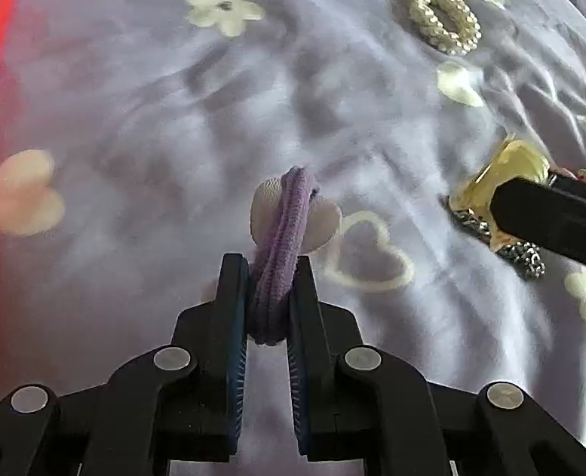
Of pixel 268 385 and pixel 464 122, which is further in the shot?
pixel 464 122

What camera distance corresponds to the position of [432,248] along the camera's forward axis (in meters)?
0.207

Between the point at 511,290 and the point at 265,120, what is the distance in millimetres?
146

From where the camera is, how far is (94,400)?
7.8 centimetres

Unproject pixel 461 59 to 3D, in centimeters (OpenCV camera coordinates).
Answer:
(11.4, -11.3, 27.7)

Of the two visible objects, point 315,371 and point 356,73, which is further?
point 356,73

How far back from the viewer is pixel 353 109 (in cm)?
22.7

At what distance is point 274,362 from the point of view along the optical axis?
16.3 cm

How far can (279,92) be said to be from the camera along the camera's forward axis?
0.216 meters

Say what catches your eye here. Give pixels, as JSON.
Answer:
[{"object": "purple hair tie", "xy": [282, 237]}]

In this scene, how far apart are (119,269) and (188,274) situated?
0.082 feet

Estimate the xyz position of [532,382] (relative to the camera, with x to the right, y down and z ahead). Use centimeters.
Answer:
(11.0, 7.1, 18.8)

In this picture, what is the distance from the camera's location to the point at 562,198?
0.422 ft

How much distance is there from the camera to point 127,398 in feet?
0.240

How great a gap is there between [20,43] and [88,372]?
0.155 metres

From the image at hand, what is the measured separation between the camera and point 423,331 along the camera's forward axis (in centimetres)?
18.3

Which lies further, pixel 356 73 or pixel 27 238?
pixel 356 73

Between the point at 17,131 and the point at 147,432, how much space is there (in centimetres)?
15.4
